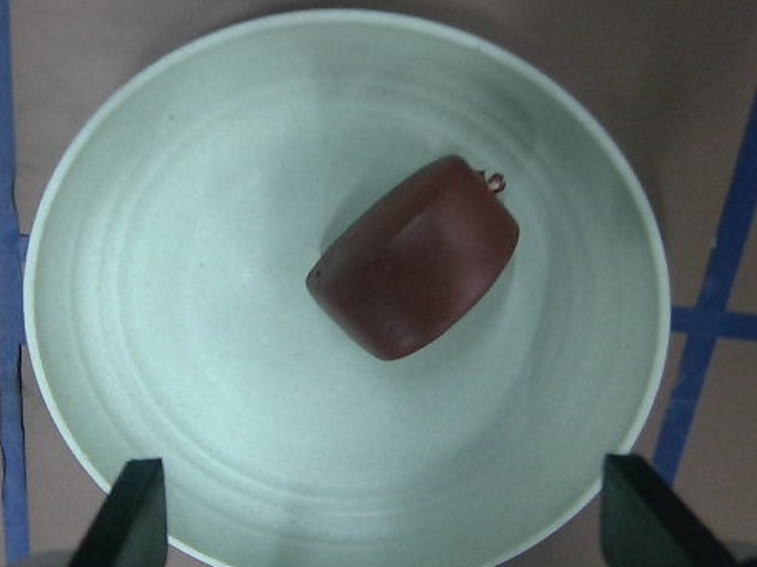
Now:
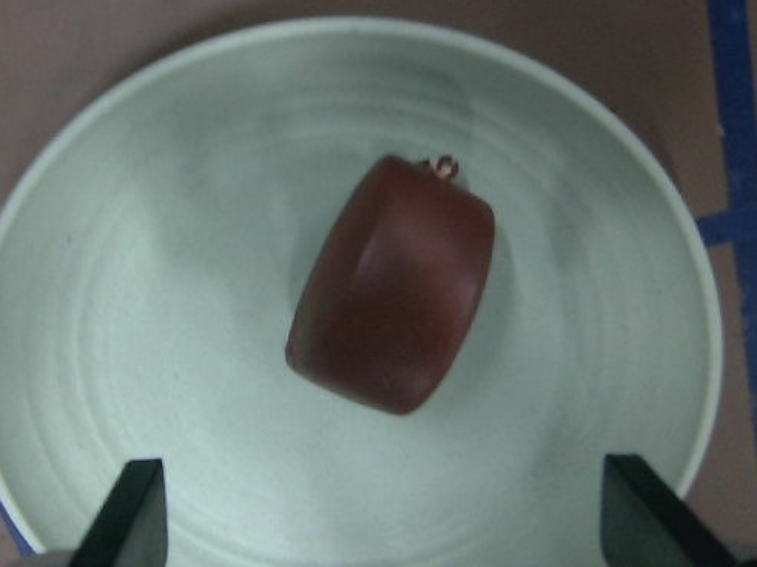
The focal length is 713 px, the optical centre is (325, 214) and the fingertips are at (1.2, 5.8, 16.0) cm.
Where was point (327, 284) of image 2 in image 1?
[372, 233]
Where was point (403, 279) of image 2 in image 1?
[433, 254]
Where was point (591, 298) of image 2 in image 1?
[560, 333]
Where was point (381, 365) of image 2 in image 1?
[388, 311]
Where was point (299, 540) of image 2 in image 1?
[239, 440]
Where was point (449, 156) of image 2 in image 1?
[501, 175]
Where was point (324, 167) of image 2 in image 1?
[396, 144]
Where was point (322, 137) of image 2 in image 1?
[405, 121]
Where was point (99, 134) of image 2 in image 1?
[236, 48]
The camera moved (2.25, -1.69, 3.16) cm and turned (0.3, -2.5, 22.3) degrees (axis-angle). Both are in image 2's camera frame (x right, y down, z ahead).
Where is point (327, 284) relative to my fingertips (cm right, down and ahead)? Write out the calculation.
Match in image 1: (372, 233)
Lens distortion: small
Corrected for the turn = (372, 233) rotated by (-0.3, 2.5, -22.3) degrees = (407, 211)
Parallax in x = 407 - 327 = 80 px
Pixels from centre = 407 - 325 = 82 px
Depth = (focal length · move right - pixels from centre · move ahead) / parallax = (713 · 2.25 - 82 · 3.16) / 80 = (1604.25 - 259.12) / 80 = 1345.13 / 80 = 16.8 cm
Right of the camera = (x - centre x) · depth / focal length = (327 - 325) · 16.8 / 713 = 0.0 cm
Down from the camera = (y - centre y) · depth / focal length = (284 - 214) · 16.8 / 713 = 1.6 cm
From the fingertips = (right, down, depth) - fingertips = (0.0, 1.6, 16.8) - (1.2, 5.8, 16.0) = (-1.2, -4.2, 0.8) cm
Would closing now pinch that exact spot? no
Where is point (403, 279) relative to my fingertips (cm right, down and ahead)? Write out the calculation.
Match in image 1: (433, 254)
Lens distortion: small
Corrected for the turn = (433, 254) rotated by (-0.3, 2.5, -22.3) degrees = (472, 208)
Parallax in y = 208 - 279 = -71 px
Pixels from centre = 208 - 214 = -6 px
Depth = (focal length · move down - pixels from centre · move ahead) / parallax = (713 · (-1.69) - (-6) · 3.16) / (-71) = (-1204.97 - (-18.96)) / (-71) = -1186.01 / (-71) = 16.7 cm
Right of the camera = (x - centre x) · depth / focal length = (403 - 325) · 16.7 / 713 = 1.8 cm
Down from the camera = (y - centre y) · depth / focal length = (279 - 214) · 16.7 / 713 = 1.5 cm
From the fingertips = (right, down, depth) - fingertips = (1.8, 1.5, 16.7) - (1.2, 5.8, 16.0) = (0.6, -4.3, 0.7) cm
Would closing now pinch that exact spot? no
